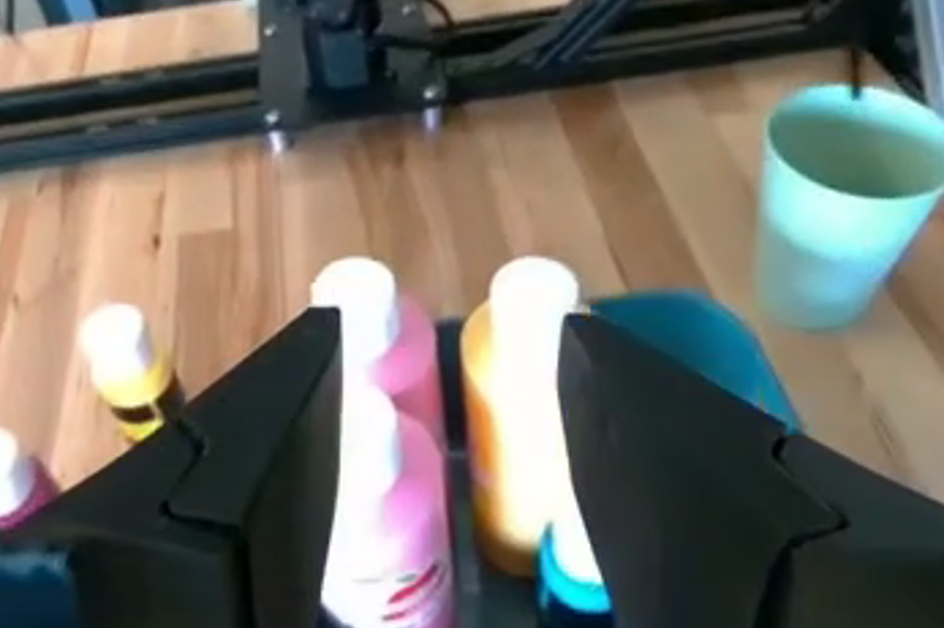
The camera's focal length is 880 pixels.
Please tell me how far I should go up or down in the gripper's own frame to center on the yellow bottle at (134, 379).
down 141 millimeters
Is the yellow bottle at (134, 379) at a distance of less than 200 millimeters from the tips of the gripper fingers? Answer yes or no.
no
